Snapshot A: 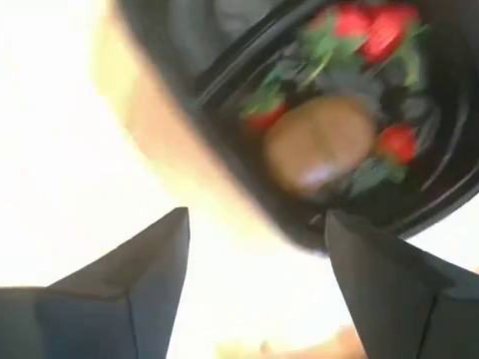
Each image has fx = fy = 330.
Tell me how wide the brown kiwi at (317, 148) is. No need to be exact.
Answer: 66 millimeters
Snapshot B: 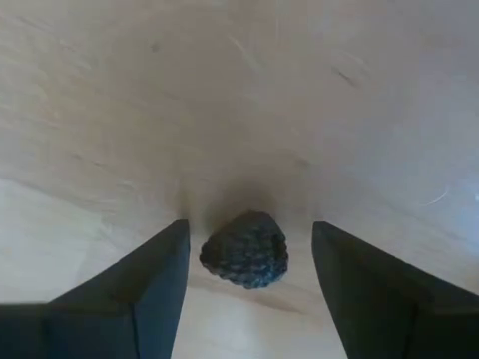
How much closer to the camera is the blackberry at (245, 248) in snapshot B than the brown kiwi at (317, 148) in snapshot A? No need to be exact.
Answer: 81 millimeters
